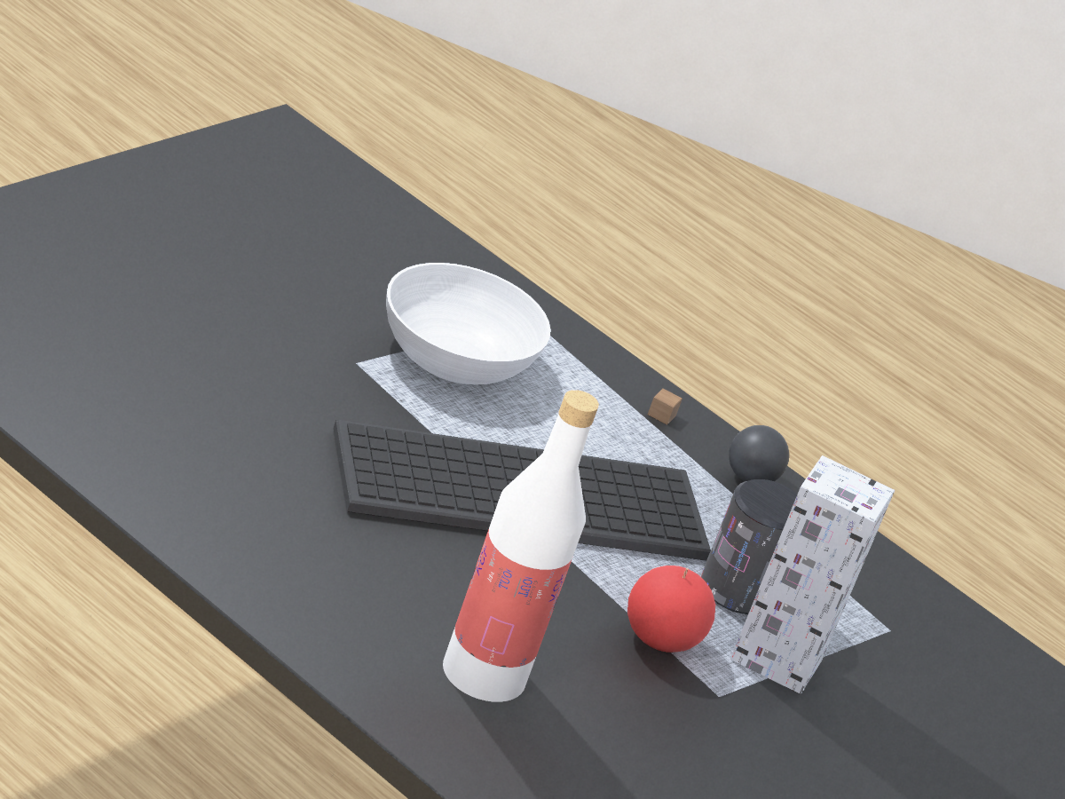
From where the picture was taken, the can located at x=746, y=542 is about 2.97 m away.
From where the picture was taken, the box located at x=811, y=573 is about 2.87 m away.
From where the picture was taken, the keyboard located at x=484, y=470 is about 3.06 m away.
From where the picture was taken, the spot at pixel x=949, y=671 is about 3.03 m away.
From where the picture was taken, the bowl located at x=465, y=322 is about 3.27 m away.
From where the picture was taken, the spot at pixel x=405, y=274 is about 3.23 m away.
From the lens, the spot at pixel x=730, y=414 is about 4.99 m away.
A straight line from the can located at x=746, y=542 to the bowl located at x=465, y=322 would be 0.46 m long.
